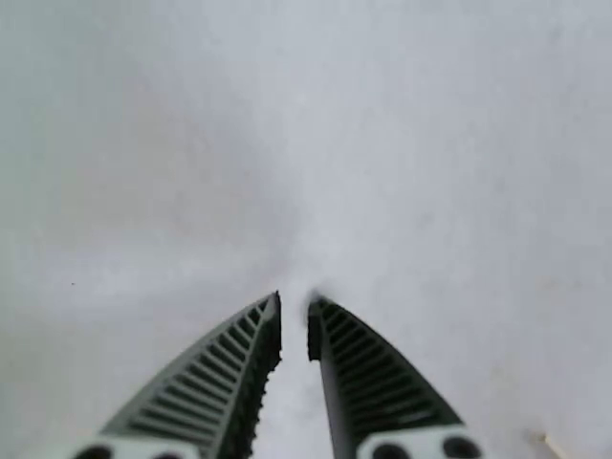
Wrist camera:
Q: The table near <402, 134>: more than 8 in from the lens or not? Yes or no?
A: no
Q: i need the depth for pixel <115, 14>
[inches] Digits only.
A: 5.2
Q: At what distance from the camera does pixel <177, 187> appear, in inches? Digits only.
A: 5.5
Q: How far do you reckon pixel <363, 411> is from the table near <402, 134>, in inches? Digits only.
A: 3.4
